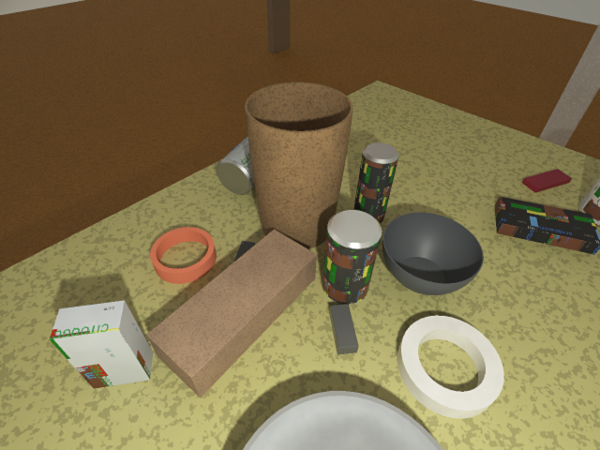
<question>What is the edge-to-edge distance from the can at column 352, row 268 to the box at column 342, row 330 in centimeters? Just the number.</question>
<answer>0.8</answer>
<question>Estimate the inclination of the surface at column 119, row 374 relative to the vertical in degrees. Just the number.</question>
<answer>0</answer>
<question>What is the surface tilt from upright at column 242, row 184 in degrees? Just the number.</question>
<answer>0</answer>
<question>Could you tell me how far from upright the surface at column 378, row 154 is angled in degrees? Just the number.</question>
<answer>89</answer>
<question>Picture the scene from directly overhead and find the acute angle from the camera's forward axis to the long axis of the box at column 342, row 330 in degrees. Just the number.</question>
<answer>7</answer>
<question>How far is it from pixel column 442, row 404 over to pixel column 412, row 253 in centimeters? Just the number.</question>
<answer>22.8</answer>
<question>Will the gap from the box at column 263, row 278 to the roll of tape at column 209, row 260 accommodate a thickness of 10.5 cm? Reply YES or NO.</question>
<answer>NO</answer>
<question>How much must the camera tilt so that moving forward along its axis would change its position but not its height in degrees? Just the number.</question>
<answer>44</answer>
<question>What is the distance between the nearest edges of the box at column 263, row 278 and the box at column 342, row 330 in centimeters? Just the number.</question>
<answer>4.9</answer>
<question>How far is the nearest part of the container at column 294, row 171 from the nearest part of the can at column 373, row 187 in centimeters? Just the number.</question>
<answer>3.0</answer>
